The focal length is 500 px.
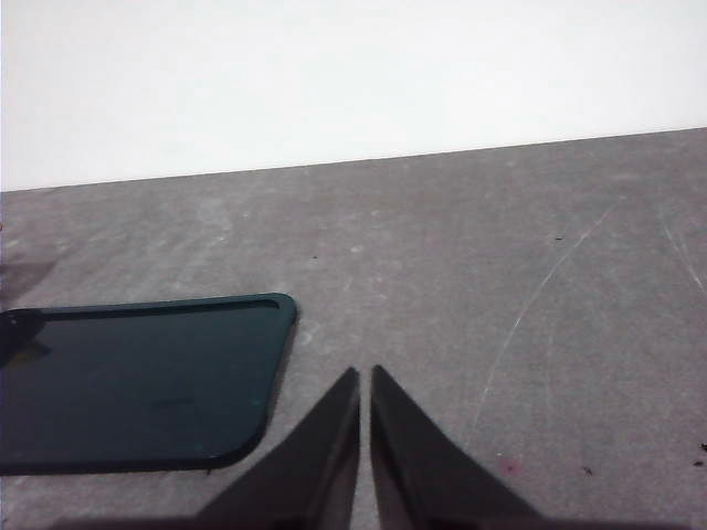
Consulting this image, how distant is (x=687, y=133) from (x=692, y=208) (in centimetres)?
25.9

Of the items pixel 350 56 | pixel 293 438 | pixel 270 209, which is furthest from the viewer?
pixel 350 56

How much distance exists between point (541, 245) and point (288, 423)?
0.908 ft

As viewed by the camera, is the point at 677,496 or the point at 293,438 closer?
the point at 293,438

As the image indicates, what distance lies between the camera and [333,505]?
0.272 ft

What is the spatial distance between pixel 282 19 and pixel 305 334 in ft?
1.46

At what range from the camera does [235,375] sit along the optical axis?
0.33m

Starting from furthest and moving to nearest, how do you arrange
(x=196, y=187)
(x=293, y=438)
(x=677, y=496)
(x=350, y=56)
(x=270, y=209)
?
(x=196, y=187)
(x=350, y=56)
(x=270, y=209)
(x=677, y=496)
(x=293, y=438)

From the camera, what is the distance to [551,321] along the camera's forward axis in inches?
13.79

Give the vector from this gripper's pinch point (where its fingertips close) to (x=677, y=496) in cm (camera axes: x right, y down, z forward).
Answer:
(14.4, 7.7, 10.5)

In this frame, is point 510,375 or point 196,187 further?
point 196,187

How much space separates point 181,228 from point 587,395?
0.45m

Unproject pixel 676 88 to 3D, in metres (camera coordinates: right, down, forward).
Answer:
(0.406, -0.226, 0.646)

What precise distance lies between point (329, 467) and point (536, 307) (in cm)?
31.7

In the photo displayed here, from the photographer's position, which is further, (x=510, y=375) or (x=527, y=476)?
(x=510, y=375)

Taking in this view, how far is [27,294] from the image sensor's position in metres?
0.47

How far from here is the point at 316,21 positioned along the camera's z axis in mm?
625

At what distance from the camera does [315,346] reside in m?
0.35

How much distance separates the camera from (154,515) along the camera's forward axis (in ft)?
0.82

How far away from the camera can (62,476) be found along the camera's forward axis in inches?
10.89

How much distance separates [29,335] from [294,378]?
23.6cm

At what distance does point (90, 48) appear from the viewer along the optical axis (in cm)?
65.3

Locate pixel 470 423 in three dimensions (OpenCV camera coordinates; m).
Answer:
(0.060, 0.090, 0.279)

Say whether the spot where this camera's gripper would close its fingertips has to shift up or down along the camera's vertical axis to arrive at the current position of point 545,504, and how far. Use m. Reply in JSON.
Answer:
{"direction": "down", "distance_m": 0.082}

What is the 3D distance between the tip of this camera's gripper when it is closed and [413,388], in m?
0.19

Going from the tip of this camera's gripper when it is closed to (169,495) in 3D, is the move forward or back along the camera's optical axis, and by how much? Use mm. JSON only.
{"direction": "forward", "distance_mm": 136}

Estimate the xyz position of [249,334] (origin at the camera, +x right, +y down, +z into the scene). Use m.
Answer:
(-0.085, 0.053, 0.372)
